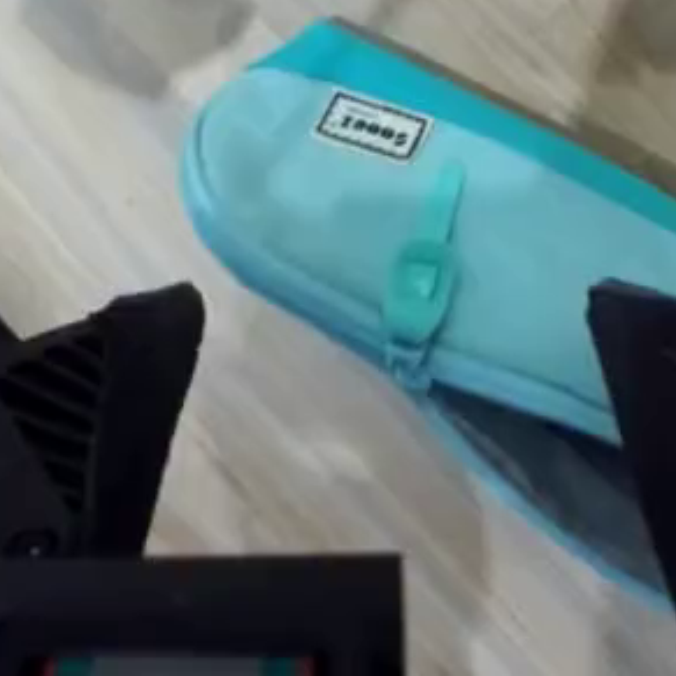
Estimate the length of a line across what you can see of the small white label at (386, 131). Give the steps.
Physical size ≈ 3.3 cm
Endpoints: (326, 113), (422, 142)
Size in pixels = sqrt((422 - 326)^2 + (142 - 113)^2) = 100 px
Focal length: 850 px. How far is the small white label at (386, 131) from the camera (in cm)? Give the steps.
Depth = focal length * physical size / size in pixels = 850 * 3.3 / 100 = 28.1 cm
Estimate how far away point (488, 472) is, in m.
0.239
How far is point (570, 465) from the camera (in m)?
0.259
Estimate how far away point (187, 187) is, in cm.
25.5
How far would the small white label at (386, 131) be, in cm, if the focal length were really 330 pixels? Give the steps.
Depth = focal length * physical size / size in pixels = 330 * 3.3 / 100 = 10.9 cm
